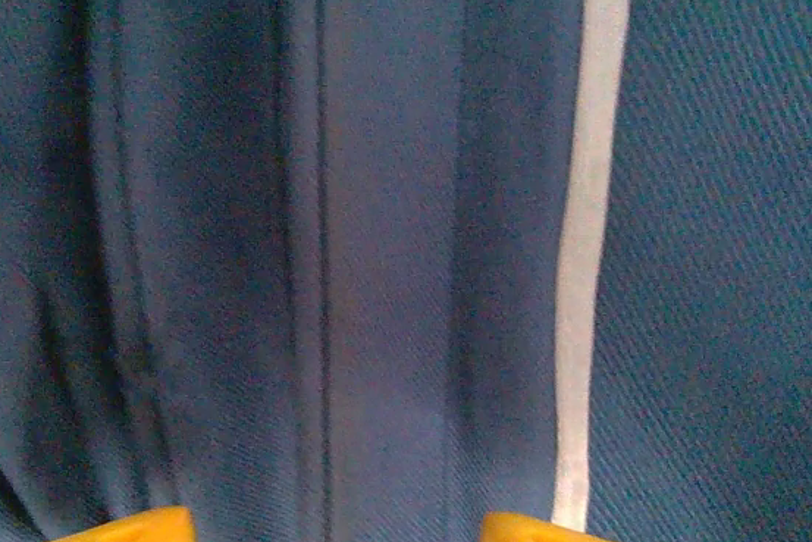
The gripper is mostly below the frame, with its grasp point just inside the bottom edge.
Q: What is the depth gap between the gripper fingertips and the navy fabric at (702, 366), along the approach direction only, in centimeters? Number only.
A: 1.9
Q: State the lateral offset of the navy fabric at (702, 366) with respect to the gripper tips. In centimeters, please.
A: right by 6.4
